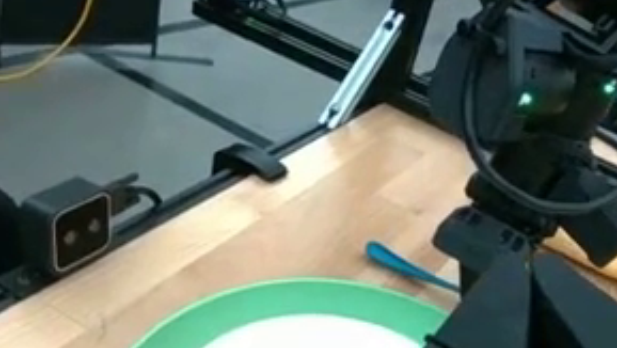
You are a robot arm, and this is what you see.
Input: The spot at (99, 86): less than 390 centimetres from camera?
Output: Yes.
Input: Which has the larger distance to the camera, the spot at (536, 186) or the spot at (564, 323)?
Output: The spot at (536, 186).
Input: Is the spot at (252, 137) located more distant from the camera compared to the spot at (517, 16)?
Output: Yes.
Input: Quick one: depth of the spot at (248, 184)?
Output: 60.4 centimetres.
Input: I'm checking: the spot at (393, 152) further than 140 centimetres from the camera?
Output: No.
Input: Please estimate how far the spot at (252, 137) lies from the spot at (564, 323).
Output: 226.1 centimetres.
